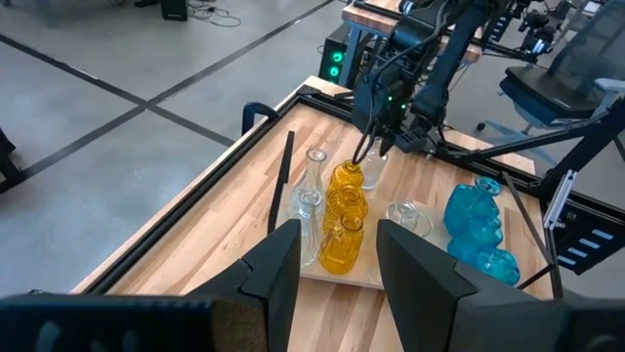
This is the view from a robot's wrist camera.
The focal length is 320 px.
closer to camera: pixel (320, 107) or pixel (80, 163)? Pixel (320, 107), by the look of it.
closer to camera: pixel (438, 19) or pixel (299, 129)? Pixel (438, 19), by the look of it.
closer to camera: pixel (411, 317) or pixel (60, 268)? Pixel (411, 317), by the look of it.
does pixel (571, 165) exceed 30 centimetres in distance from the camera Yep
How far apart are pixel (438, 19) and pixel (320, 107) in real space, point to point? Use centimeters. Close to 49 centimetres.
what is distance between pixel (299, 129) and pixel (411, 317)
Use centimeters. I'd say 83 centimetres.
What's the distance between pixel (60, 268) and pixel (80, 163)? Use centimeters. approx 66 centimetres
